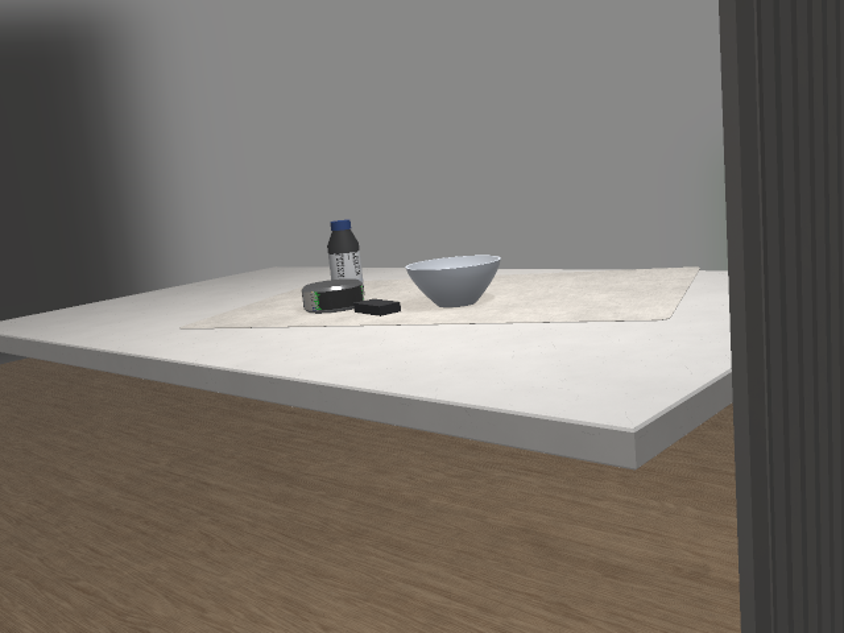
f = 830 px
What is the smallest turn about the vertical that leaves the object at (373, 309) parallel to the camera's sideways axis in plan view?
53 deg.

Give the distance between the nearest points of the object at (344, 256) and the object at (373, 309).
4.4 inches.

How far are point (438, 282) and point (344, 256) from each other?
9.1 inches.

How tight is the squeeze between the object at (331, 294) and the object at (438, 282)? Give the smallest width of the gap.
3.2 inches.

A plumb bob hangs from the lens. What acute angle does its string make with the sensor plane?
10 deg.

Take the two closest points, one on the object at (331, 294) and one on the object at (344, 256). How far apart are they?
1.1 inches.

